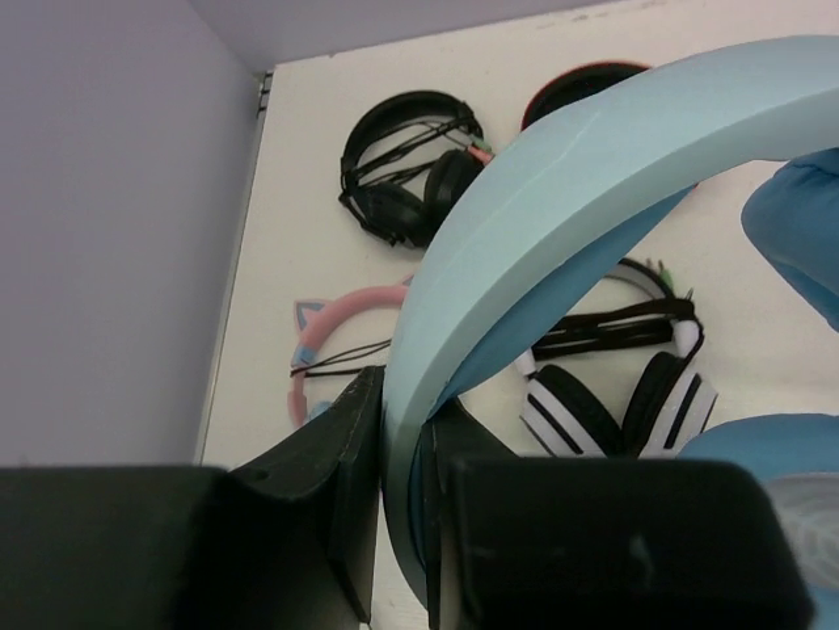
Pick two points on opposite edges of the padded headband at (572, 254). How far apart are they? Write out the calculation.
Physical size ≈ 10.3 cm
Endpoints: (384, 462), (767, 40)
Apparent size = sqrt((767 - 384)^2 + (462 - 40)^2) = 570 px
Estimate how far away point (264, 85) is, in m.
0.730
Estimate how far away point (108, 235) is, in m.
0.518
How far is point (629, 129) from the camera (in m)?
0.082
